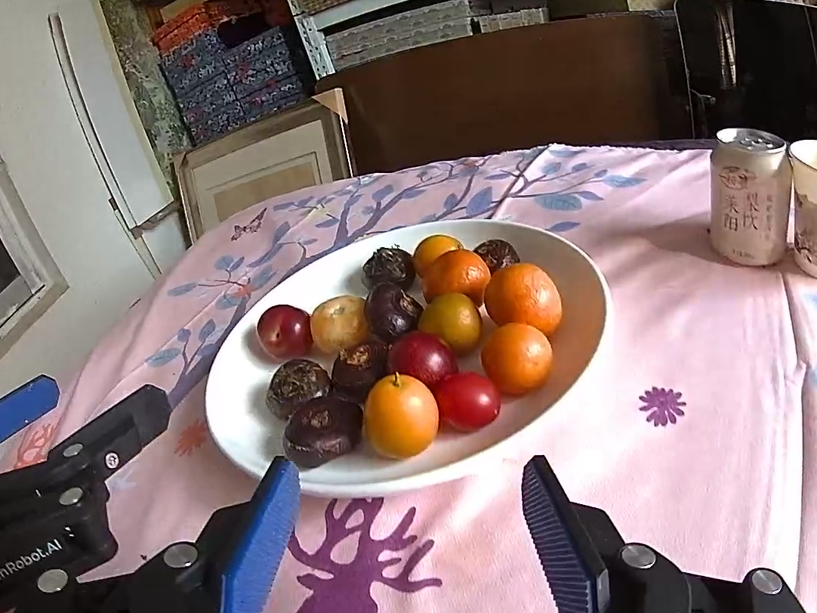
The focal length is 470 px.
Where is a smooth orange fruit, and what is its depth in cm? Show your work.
Pixel: (516, 359)
Edges: (501, 326), (533, 389)
Apparent span = √((533 - 501)² + (389 - 326)²) = 71 px
Physical span ≈ 3.6 cm
Depth = focal length · physical span / apparent span = 470 · 3.6 / 71 = 23.8 cm
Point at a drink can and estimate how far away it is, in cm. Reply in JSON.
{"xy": [750, 168], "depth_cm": 22.9}
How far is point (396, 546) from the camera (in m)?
0.202
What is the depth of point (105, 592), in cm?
6.5
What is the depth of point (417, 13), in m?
0.959
